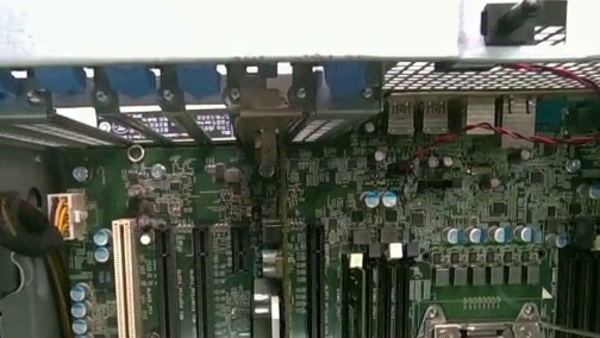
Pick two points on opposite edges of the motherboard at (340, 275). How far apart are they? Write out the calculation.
Actual span ~ 27.6 cm
Edges: (69, 263), (559, 285)
Span in the image = sqrt((559 - 69)**2 + (285 - 263)**2) = 490 px
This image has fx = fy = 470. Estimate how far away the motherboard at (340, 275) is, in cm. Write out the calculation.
Distance from the camera = focal length * actual span / span in the image = 470 * 27.6 / 490 = 26.5 cm
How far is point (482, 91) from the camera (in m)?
0.22
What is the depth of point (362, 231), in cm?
25.6
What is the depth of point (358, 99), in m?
0.14
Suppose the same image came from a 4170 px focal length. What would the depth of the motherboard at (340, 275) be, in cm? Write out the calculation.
Distance from the camera = focal length * actual span / span in the image = 4170 * 27.6 / 490 = 234.9 cm
